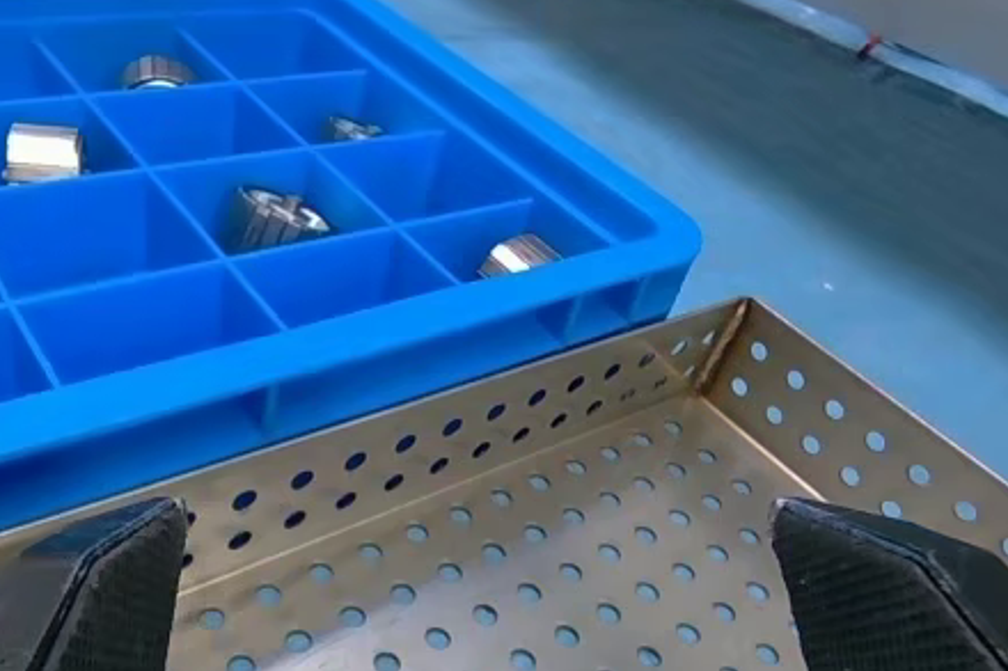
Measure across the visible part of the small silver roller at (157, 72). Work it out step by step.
True span ≈ 2.4 cm
Edges: (124, 72), (191, 72)
Span in the image = 191 − 124 = 67 px
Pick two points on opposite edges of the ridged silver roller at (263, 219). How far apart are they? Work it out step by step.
True span ≈ 3.0 cm
Edges: (230, 219), (324, 219)
Span in the image = 324 − 230 = 94 px
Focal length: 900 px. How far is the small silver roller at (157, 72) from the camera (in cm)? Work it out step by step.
Distance from the camera = focal length × true span / span in the image = 900 × 2.4 / 67 = 32.2 cm
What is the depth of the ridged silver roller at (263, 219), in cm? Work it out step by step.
Distance from the camera = focal length × true span / span in the image = 900 × 3.0 / 94 = 28.7 cm
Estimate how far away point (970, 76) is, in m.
0.55
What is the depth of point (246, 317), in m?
0.24
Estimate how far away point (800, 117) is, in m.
0.48
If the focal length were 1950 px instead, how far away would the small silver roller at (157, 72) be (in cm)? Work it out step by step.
Distance from the camera = focal length × true span / span in the image = 1950 × 2.4 / 67 = 69.9 cm
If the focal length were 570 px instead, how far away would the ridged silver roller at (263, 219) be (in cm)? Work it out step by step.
Distance from the camera = focal length × true span / span in the image = 570 × 3.0 / 94 = 18.2 cm
